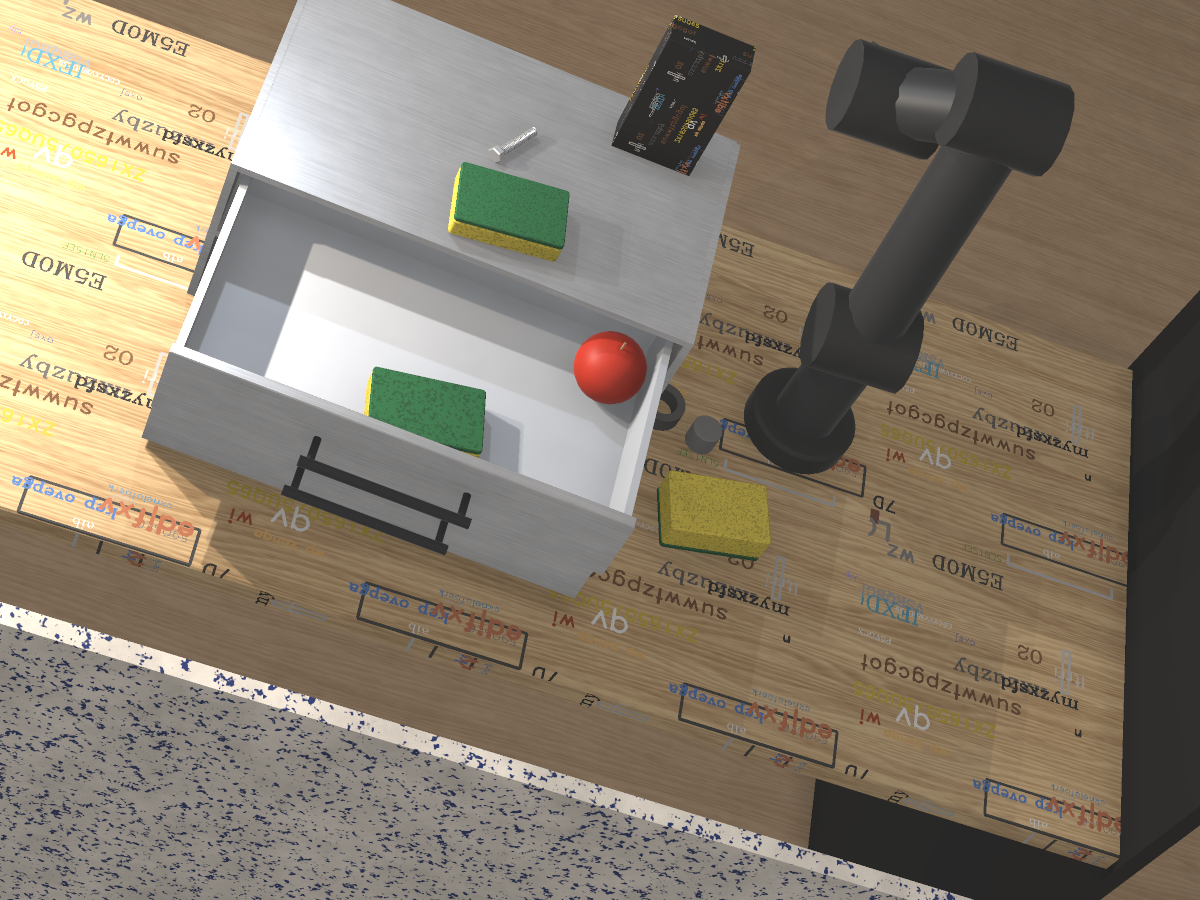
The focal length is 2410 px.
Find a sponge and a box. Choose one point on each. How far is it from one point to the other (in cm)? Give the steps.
Sponge: at (509, 212), depth ~ 234.9 cm
Box: at (683, 95), depth ~ 240.1 cm
Offset across the image ~ 21.1 cm
Depth offset = 240.1 - 234.9 = 5.2 cm
Total distance = sqrt(offset across the image**2 + depth offset**2) = sqrt(21.1**2 + 5.2**2) = 21.7 cm
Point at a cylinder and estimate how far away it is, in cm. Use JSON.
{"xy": [703, 434], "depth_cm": 256.7}
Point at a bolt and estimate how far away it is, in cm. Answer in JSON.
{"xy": [511, 145], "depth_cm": 241.7}
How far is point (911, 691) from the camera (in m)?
2.516
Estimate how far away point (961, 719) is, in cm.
251.9
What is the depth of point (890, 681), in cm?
251.4
